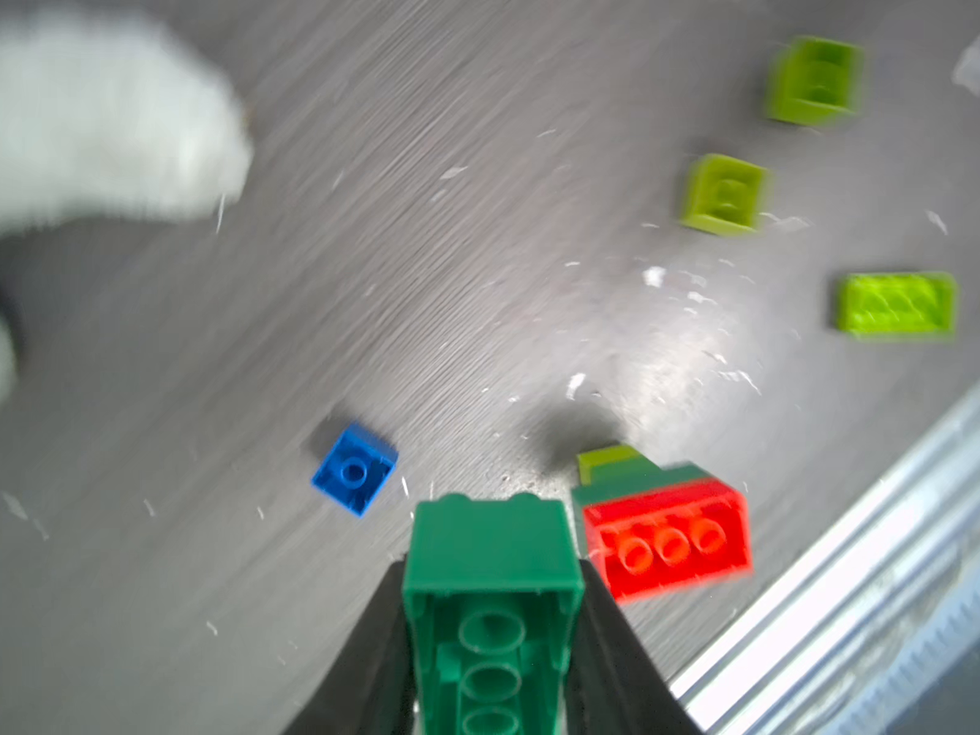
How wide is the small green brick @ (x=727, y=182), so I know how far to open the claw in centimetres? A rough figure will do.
4 centimeters
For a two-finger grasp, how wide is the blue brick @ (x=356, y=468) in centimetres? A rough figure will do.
3 centimeters
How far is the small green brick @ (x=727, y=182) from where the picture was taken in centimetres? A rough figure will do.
22 centimeters
